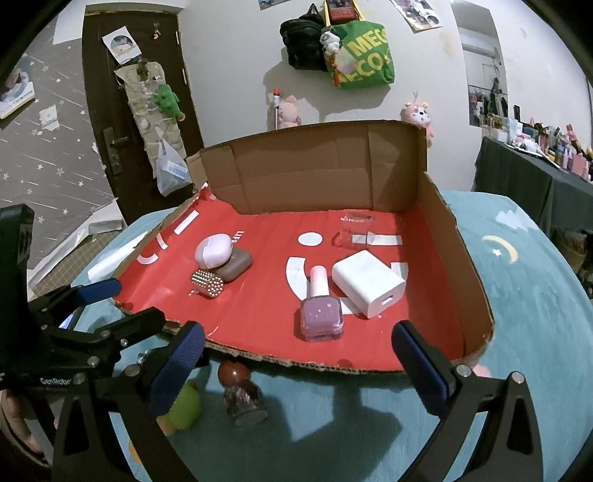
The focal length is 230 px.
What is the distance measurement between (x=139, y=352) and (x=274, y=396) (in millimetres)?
163

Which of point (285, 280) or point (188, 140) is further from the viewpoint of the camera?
point (188, 140)

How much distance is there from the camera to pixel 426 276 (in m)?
0.200

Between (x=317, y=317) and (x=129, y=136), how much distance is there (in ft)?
4.293

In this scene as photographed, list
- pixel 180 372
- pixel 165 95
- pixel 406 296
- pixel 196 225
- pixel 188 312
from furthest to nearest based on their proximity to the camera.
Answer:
pixel 165 95 > pixel 196 225 > pixel 188 312 > pixel 406 296 > pixel 180 372

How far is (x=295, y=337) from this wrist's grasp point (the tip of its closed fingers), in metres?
0.066

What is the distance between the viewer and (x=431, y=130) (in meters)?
0.954

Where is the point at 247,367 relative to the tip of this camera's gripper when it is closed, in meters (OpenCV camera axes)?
(-0.040, 0.049, 0.029)

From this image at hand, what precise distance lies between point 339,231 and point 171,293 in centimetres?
23.8

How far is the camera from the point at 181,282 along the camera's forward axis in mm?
269

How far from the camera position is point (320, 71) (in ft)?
3.042

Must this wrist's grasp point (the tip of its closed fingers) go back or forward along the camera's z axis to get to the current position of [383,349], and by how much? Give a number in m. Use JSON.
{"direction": "forward", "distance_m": 0.033}

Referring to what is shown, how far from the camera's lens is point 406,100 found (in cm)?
89.9

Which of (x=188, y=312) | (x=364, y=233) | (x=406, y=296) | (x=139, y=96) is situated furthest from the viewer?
(x=139, y=96)

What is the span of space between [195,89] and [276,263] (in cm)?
160.0

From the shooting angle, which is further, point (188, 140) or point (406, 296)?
point (188, 140)

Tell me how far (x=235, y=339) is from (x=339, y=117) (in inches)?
50.19

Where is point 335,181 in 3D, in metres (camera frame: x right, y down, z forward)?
(0.056, -0.113, 0.319)

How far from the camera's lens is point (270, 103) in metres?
1.126

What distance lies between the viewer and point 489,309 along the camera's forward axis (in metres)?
0.091

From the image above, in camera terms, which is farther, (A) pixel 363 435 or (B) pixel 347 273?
(B) pixel 347 273

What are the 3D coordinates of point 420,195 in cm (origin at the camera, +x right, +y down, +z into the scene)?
(16.8, -8.5, 26.9)

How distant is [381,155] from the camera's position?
273 millimetres

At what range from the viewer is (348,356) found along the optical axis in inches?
6.44

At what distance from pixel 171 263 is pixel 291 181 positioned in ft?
0.705

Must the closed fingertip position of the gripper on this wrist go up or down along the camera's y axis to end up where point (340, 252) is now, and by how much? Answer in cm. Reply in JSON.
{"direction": "up", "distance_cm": 4.2}

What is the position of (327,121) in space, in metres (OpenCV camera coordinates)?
(0.174, -0.775, 1.121)
